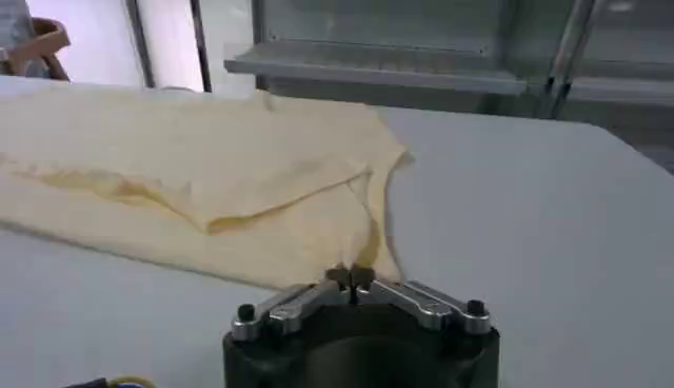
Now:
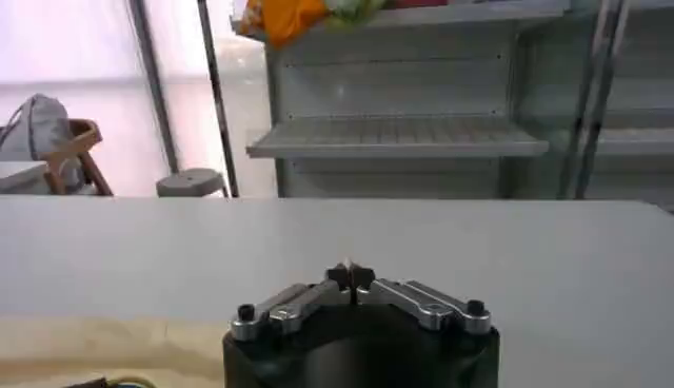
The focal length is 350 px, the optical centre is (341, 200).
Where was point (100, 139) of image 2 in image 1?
[68, 43]
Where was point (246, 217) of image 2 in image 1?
[215, 107]
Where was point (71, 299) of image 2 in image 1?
[32, 153]
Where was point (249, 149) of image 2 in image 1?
[227, 62]
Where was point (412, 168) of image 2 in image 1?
[394, 103]
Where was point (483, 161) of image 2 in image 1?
[465, 102]
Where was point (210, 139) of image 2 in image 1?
[189, 57]
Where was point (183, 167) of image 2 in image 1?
[161, 85]
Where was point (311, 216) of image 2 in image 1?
[279, 110]
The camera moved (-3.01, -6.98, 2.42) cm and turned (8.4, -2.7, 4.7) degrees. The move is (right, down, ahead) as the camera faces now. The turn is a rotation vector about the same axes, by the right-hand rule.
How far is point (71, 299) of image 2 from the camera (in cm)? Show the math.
Match in image 1: (32, 153)
Lens distortion: small
Without the rotation = (32, 153) rotated by (-8.4, 2.7, -4.7) degrees = (61, 229)
Parallax in y = 229 - 299 = -70 px
Pixels from centre = 229 - 200 = 29 px
Depth = (focal length × move down - pixels from centre × move ahead) / parallax = (350 × (-6.98) - 29 × 2.42) / (-70) = (-2443 - 70.18) / (-70) = -2513.18 / (-70) = 35.9 cm
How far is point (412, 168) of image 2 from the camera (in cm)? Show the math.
Match in image 1: (394, 103)
Lens distortion: small
Without the rotation = (394, 103) rotated by (-8.4, 2.7, -4.7) degrees = (403, 151)
Parallax in y = 151 - 168 = -17 px
Pixels from centre = 151 - 200 = -49 px
Depth = (focal length × move down - pixels from centre × move ahead) / parallax = (350 × (-6.98) - (-49) × 2.42) / (-17) = (-2443 - (-118.58)) / (-17) = -2324.42 / (-17) = 136.7 cm
